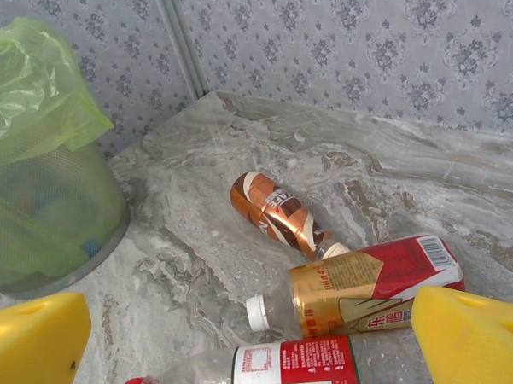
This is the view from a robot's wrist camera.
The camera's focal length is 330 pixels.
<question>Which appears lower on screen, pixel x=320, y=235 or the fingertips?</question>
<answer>The fingertips are lower in the photo.</answer>
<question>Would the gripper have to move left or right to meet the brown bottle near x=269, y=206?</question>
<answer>For the brown bottle near x=269, y=206, it's right.</answer>
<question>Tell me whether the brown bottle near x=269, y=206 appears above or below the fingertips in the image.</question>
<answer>In the image, the brown bottle near x=269, y=206 is above the fingertips.</answer>
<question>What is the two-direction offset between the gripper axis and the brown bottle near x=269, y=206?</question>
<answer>Move 2.6 centimetres right and 12.1 centimetres down.</answer>
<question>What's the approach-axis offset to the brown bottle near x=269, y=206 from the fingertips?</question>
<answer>Around 26.6 centimetres forward.</answer>
